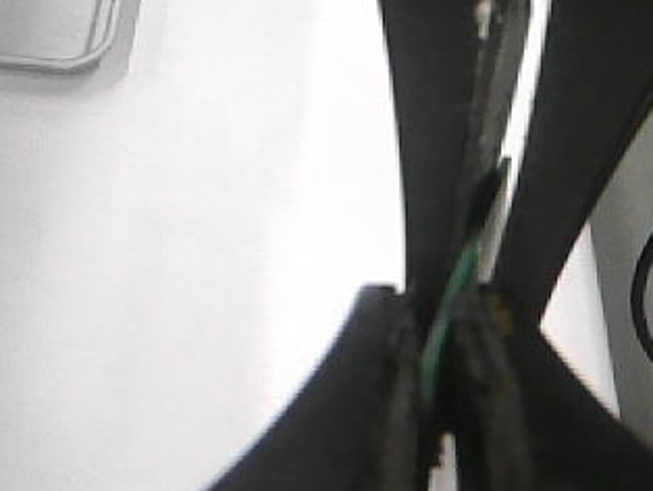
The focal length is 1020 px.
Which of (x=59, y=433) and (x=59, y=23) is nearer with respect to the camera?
(x=59, y=433)

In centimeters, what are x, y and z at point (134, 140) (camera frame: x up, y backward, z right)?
(3.8, -37.6, -6.9)

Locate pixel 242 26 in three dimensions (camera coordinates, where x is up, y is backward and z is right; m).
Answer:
(0.088, -0.409, -0.034)

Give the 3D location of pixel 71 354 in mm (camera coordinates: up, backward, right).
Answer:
(-33, -334, -78)

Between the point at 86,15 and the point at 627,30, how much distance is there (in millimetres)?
312

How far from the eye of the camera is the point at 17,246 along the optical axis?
350 millimetres

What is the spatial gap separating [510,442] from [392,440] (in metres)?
0.010

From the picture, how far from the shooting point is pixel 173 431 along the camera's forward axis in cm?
32.5

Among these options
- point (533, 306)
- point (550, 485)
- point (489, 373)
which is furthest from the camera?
point (533, 306)

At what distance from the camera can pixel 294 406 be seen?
96mm

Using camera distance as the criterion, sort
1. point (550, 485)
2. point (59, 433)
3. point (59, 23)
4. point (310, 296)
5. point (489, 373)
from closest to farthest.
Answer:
point (550, 485)
point (489, 373)
point (59, 433)
point (310, 296)
point (59, 23)

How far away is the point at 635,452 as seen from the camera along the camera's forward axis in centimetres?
8.5

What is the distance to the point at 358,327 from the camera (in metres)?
0.115

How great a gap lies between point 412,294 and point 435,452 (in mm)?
23

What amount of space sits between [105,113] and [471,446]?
30.1cm

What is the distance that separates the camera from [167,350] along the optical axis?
0.337m

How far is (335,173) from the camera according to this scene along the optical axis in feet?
1.239

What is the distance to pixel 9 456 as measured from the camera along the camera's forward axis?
1.040 ft

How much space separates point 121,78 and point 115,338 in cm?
10.6

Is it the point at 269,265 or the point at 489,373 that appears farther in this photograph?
the point at 269,265

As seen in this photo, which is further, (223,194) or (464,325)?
(223,194)

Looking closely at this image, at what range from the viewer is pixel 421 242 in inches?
5.31

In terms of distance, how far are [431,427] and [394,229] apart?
25.1 centimetres
